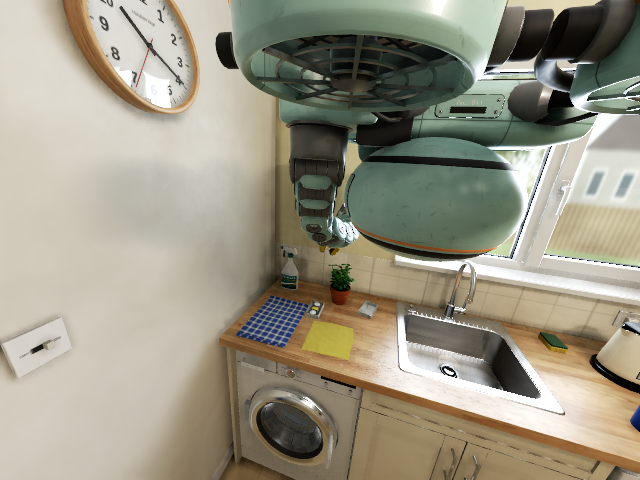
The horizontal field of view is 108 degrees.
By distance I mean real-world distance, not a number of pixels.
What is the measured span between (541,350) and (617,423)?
0.32 metres

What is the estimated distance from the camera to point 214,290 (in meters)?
1.00

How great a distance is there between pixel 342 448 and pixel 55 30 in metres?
1.63

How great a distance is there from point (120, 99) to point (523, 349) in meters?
1.71

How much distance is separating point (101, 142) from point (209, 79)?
1.465 ft

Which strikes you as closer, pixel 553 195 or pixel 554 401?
pixel 554 401

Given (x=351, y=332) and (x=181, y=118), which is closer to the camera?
(x=181, y=118)

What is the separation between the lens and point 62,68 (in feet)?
1.50

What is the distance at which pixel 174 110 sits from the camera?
2.124 feet

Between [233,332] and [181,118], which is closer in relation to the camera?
[181,118]

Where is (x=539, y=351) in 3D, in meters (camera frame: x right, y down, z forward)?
(0.994, 0.505, 1.046)

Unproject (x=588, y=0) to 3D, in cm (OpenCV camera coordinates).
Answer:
(98.1, -87.5, 84.4)

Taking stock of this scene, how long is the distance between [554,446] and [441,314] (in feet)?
1.97

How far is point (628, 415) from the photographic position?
30.82 inches

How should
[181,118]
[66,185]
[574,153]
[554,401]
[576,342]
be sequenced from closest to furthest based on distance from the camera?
[66,185], [181,118], [554,401], [574,153], [576,342]

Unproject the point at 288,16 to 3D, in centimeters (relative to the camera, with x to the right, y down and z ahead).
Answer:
(-2.0, -13.9, 14.3)

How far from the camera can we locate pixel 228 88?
35.45 inches

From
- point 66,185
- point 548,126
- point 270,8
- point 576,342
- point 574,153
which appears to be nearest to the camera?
point 270,8

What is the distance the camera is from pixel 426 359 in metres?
1.18

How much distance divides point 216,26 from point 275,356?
1.23 meters

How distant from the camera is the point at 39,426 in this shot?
0.50 metres

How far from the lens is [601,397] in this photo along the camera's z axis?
84.2cm

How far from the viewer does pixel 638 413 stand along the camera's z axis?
737 mm
